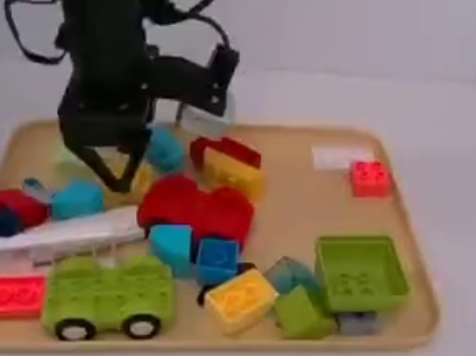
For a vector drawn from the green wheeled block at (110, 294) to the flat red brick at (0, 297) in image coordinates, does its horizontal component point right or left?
left
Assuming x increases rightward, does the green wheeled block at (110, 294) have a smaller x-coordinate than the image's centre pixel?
yes
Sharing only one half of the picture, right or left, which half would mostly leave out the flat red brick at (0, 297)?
right
